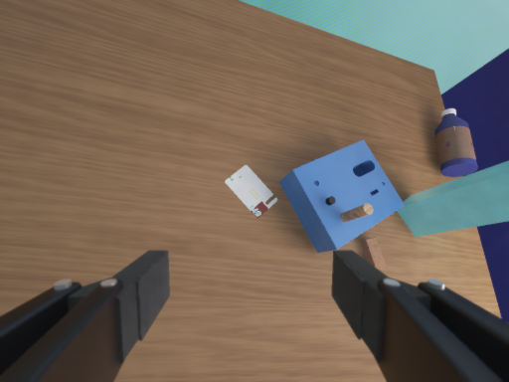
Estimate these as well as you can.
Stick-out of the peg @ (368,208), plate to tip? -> 5.5 cm
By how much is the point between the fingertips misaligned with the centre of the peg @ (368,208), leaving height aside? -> 23.5 cm
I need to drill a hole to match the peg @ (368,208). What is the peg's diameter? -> 1.6 cm
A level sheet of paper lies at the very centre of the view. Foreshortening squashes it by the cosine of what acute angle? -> 26 deg
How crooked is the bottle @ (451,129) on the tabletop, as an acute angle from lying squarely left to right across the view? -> 81 deg
